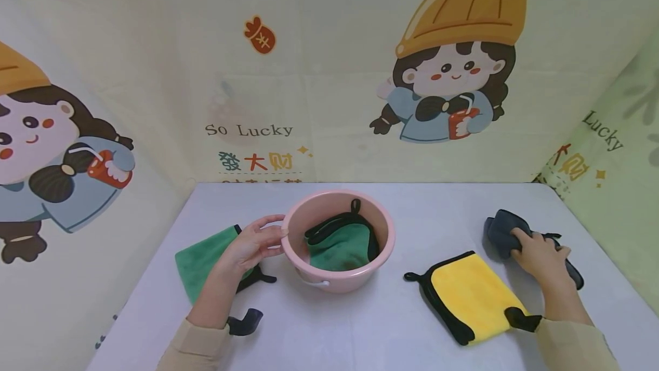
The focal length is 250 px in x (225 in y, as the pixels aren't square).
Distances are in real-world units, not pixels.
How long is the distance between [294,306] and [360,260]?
167 mm

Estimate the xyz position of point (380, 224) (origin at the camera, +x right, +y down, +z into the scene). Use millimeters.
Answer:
(93, 80, 457)

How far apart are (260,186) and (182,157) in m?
0.21

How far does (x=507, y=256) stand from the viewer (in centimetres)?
51.0

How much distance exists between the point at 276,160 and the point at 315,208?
0.820 ft

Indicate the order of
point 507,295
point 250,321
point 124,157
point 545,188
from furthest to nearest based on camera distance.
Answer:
point 545,188, point 124,157, point 507,295, point 250,321

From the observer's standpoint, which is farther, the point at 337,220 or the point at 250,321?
the point at 337,220

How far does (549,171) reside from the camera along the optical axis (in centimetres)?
67.0

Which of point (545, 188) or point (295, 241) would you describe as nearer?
point (295, 241)

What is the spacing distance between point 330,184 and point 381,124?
0.788 ft

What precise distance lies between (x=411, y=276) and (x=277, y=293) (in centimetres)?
27.3

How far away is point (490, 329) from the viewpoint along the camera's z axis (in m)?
0.43

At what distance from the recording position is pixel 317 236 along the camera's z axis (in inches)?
20.00

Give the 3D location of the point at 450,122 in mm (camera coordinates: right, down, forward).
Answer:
(274, -158, 565)

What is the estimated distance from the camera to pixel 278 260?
54.9 centimetres

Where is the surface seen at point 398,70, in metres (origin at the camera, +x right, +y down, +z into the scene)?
(0.133, -0.248, 0.487)

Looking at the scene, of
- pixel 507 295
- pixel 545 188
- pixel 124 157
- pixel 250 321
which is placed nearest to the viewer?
pixel 250 321

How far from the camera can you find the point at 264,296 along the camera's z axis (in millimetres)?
496

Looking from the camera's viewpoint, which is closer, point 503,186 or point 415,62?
point 415,62

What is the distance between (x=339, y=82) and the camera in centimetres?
50.7

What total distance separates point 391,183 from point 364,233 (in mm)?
285

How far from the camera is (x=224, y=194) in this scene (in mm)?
717

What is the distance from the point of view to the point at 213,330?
1.082ft
